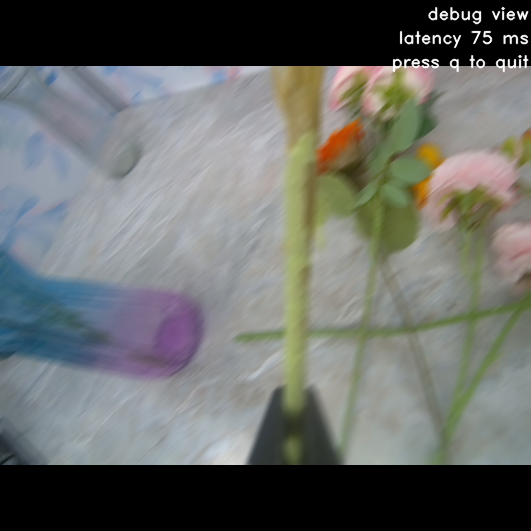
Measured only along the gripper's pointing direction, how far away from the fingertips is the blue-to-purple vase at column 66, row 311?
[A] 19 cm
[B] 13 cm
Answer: B
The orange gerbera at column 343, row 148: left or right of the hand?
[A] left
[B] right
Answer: B
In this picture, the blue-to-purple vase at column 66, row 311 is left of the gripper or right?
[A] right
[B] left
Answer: B
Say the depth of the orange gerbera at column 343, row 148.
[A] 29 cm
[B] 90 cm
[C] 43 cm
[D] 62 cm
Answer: A
